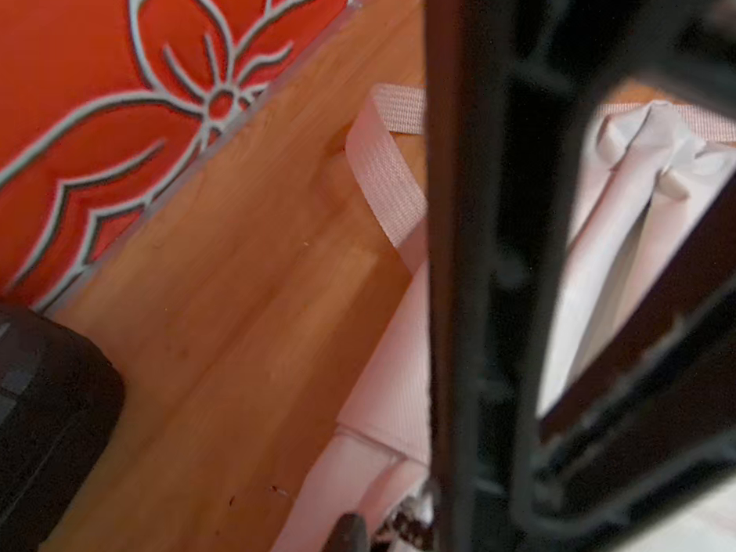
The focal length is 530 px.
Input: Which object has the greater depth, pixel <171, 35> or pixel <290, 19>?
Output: Pixel <290, 19>
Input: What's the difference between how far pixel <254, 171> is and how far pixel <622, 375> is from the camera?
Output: 12 in
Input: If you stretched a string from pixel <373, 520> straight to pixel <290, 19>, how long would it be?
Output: 16 in
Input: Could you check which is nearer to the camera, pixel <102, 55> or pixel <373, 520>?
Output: Pixel <373, 520>
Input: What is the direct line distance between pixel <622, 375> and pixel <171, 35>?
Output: 15 in
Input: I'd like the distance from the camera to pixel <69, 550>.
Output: 10 in
